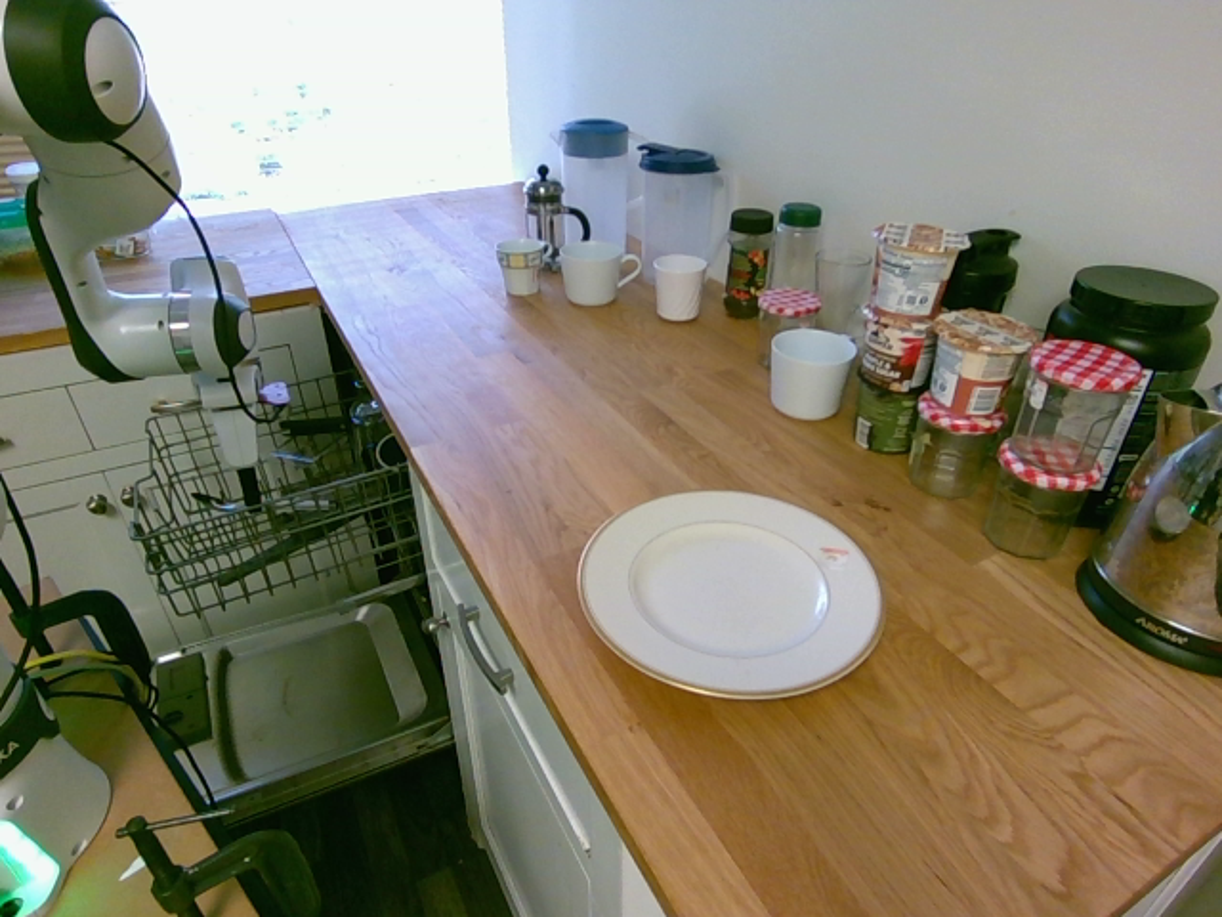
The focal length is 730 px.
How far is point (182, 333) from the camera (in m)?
0.832
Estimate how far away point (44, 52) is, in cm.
47.3
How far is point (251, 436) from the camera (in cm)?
93.3
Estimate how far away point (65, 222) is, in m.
0.683
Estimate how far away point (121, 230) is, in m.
0.694
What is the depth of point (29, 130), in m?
0.521
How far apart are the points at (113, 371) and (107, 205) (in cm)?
24.5
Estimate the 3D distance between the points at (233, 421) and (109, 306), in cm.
18.2
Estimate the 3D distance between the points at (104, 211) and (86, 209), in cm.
1.4
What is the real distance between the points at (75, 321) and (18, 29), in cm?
40.1
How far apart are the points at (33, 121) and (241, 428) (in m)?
0.470
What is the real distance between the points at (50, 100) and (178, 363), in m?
0.404
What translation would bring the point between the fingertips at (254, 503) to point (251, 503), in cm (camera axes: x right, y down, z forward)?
0.0, -0.1, -1.1
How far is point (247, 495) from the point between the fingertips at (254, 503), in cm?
2.3
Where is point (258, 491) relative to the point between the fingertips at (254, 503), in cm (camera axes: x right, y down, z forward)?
1.3, -1.7, -1.5
